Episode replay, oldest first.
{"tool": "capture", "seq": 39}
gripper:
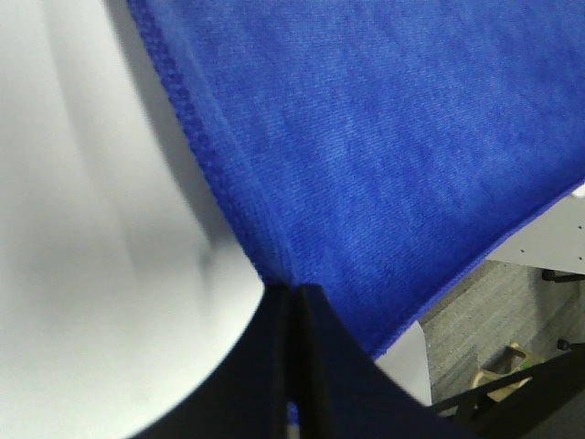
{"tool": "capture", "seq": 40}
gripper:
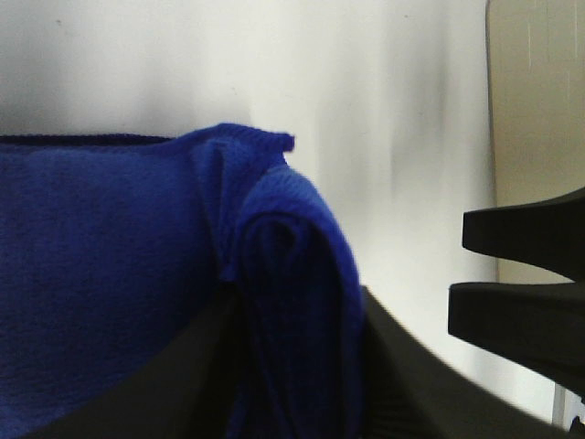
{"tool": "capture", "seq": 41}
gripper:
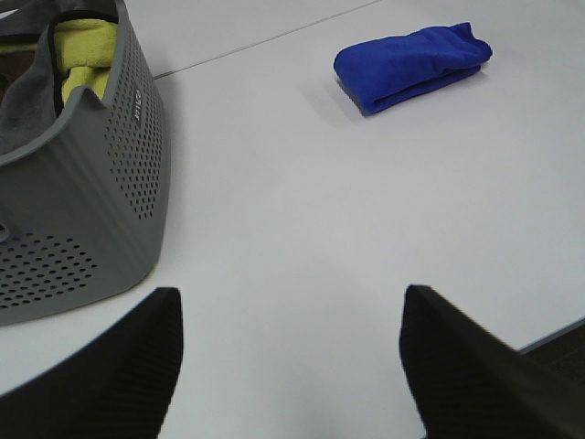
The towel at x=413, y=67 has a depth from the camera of 53.7 cm.
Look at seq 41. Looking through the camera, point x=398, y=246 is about 43.2 cm away.
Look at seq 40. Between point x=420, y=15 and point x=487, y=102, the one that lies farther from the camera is point x=487, y=102.
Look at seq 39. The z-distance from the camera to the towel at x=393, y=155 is 19.0 cm.
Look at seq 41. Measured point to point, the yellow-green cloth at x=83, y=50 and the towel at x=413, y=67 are 37.3 cm apart.
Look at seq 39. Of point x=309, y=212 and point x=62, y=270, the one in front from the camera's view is point x=62, y=270.
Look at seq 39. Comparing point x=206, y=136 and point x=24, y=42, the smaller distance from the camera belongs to point x=24, y=42.
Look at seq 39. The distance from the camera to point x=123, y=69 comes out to 13.1 cm.
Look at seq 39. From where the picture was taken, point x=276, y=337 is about 8.9 cm away.
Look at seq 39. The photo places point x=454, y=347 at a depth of 165.7 cm.
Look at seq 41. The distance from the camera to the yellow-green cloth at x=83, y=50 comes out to 49.4 cm.
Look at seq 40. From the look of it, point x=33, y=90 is 17.1 cm from the camera.
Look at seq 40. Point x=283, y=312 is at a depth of 11.3 cm.
